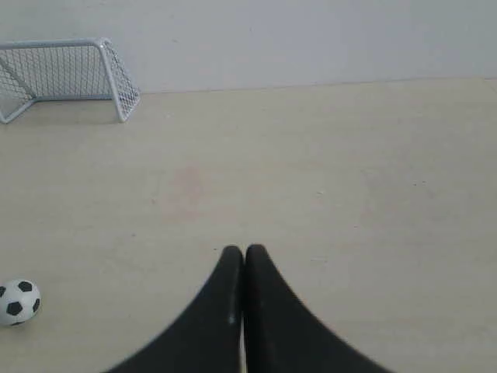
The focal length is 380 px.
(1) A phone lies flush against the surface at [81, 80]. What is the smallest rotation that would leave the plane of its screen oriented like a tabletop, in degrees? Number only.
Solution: 82
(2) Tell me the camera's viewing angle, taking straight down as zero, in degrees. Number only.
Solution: 53
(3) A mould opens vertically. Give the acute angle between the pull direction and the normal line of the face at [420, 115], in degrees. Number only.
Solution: 0
